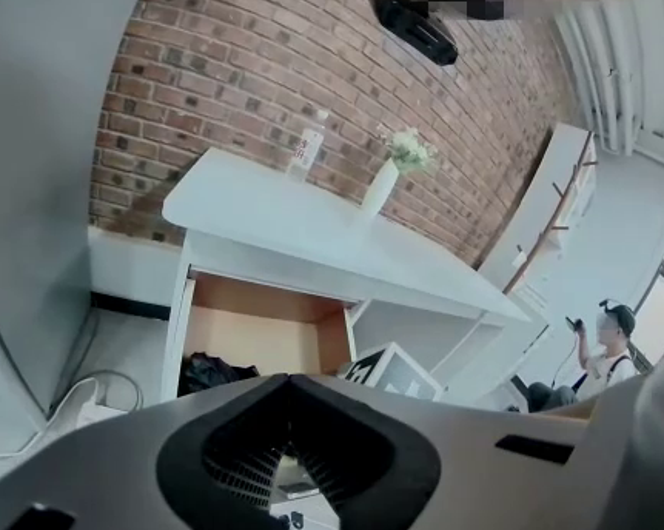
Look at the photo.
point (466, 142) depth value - 100.5 centimetres
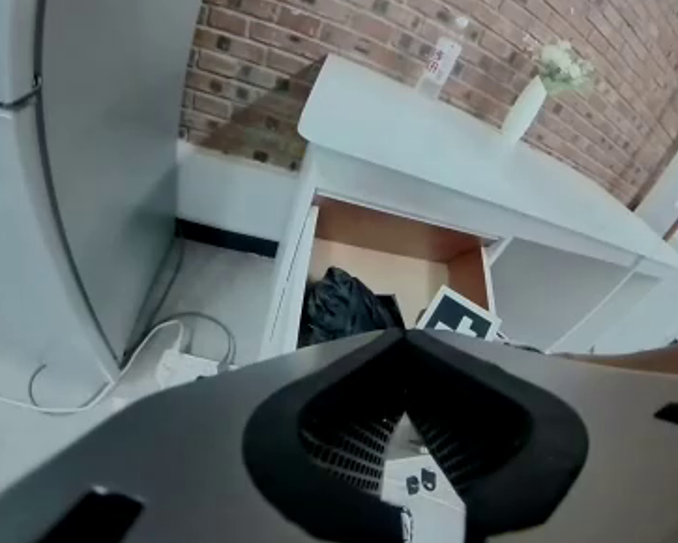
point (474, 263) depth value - 43.5 centimetres
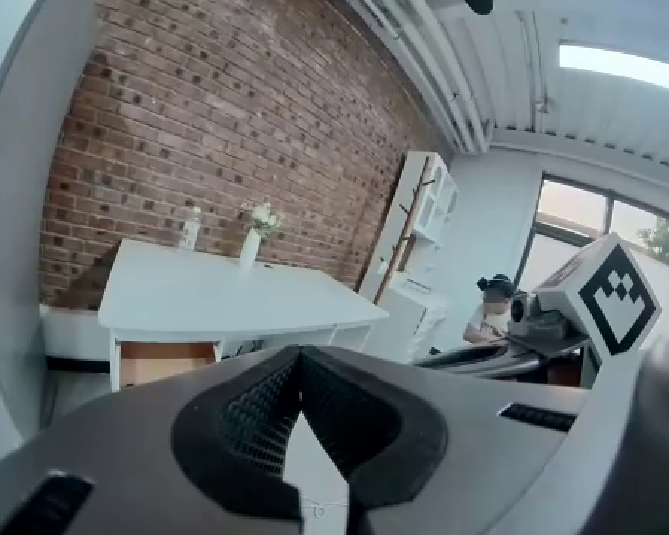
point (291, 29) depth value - 77.4 centimetres
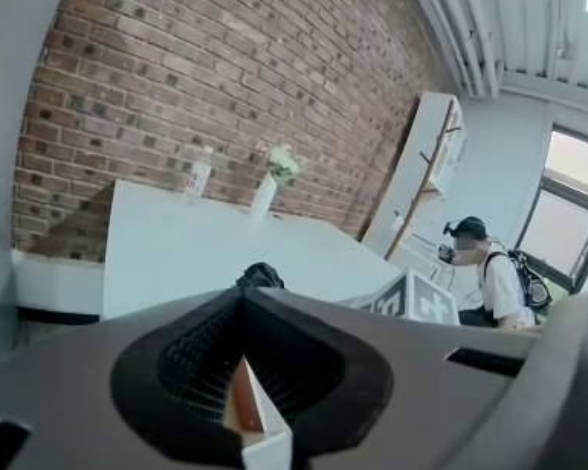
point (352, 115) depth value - 122.2 centimetres
